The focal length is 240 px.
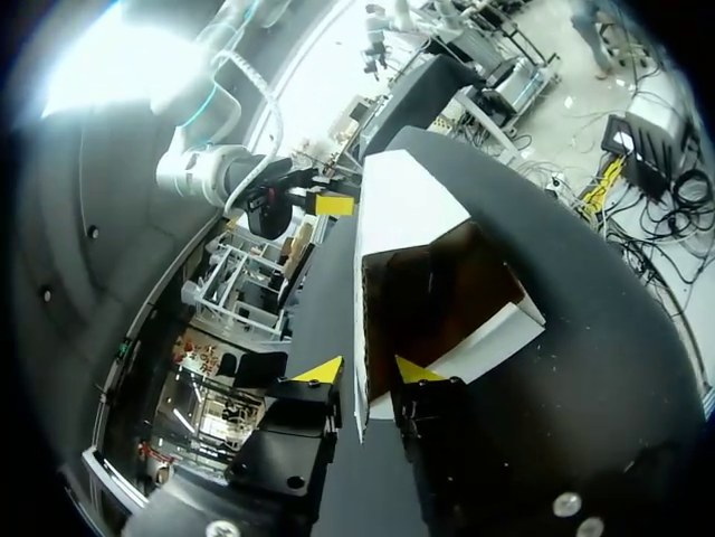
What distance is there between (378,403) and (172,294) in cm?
388.9

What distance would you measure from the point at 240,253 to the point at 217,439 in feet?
12.952

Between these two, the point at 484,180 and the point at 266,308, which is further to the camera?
the point at 266,308

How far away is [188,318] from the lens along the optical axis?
2560 mm

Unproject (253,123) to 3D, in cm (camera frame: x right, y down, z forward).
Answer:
(-211.8, -282.5, 329.6)

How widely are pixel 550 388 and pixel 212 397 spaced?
5.259 meters

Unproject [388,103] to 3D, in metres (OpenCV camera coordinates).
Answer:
(0.129, -1.093, 1.192)

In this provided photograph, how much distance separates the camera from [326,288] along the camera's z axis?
0.588 m

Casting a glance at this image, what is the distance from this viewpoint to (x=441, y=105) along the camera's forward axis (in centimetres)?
86.1

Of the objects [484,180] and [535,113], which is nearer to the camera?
[484,180]

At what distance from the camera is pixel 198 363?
7.638ft

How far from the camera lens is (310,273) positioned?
2.931ft

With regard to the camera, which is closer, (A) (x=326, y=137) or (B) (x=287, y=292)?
(B) (x=287, y=292)

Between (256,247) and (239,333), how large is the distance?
140.6cm

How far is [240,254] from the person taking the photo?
3.184m

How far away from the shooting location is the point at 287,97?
3.281 m

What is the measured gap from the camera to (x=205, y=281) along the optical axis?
106.61 inches

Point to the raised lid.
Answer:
(398, 213)
